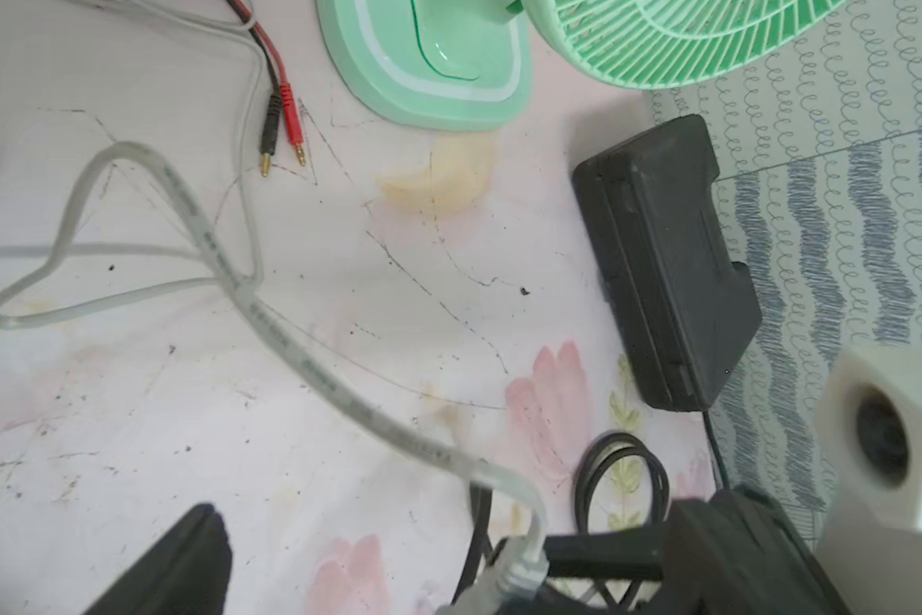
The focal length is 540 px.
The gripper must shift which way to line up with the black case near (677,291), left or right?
Hmm, right.
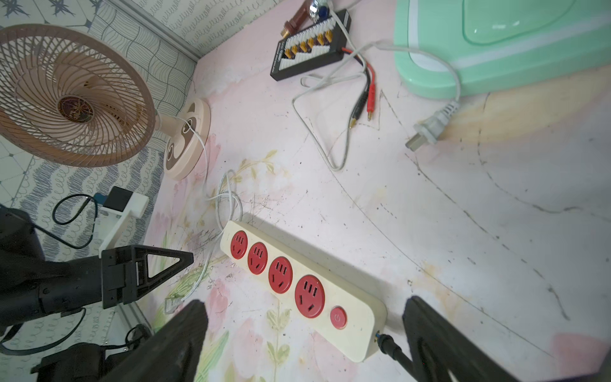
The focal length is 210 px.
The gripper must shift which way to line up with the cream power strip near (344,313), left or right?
Hmm, right.
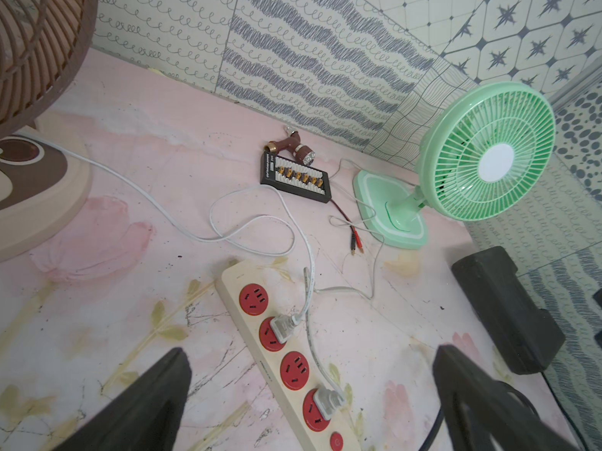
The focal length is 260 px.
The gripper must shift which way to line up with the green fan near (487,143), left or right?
Hmm, right.
